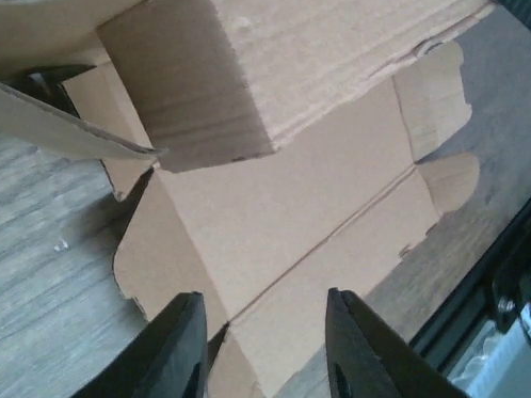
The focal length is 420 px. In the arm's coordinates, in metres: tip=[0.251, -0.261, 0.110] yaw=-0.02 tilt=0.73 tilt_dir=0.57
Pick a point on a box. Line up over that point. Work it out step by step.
Box: pixel (234, 49)
Where the gripper would land: (137, 242)
Gap right in the picture ≈ -0.001 m
Gap up in the picture ≈ 0.061 m
Picture right, in the arm's axes = (cos(yaw), sin(yaw)) = (cos(-0.02), sin(-0.02)) = (1.000, -0.020)
Picture up, in the arm's axes = (-sin(yaw), cos(yaw)) = (0.020, 1.000)
Move = gap right × picture right + gap up × picture up = -0.001 × (1.000, -0.020) + 0.061 × (0.020, 1.000) = (0.000, 0.061) m
Goal = tip + move = (0.251, -0.261) + (0.000, 0.061) = (0.251, -0.200) m
Length of the move = √(0.000² + 0.061²) = 0.061 m
Lined up to begin with (within 0.02 m)? 0.061 ≥ 0.02, so no
